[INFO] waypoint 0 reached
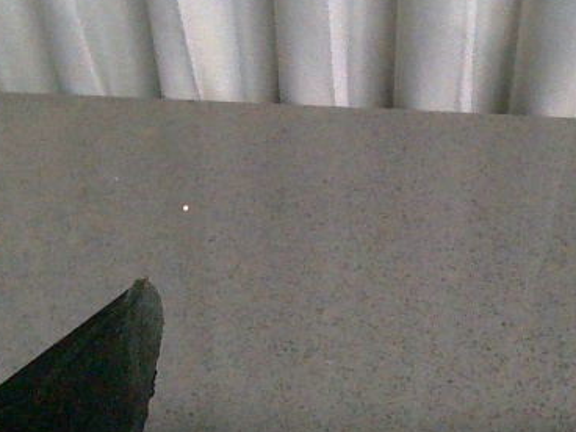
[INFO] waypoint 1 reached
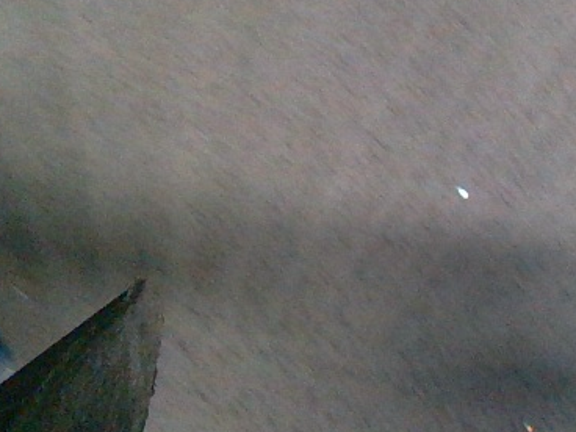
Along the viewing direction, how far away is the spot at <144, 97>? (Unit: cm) 35.7 cm
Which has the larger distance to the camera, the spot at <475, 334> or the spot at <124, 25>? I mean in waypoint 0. The spot at <124, 25>
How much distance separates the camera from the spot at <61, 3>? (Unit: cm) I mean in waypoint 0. 67.0 cm
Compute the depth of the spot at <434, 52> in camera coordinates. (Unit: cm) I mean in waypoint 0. 65.2 cm
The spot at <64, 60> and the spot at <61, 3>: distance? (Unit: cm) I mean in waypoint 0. 7.2 cm
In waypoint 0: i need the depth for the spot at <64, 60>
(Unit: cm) 72.3 cm
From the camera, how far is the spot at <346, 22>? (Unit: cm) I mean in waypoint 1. 41.8 cm
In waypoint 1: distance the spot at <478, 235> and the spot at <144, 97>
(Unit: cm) 20.5 cm
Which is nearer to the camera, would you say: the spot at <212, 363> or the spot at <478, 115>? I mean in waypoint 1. The spot at <212, 363>
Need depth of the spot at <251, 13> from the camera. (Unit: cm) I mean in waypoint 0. 67.1 cm
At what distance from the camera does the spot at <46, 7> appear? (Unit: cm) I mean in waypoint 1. 37.6 cm
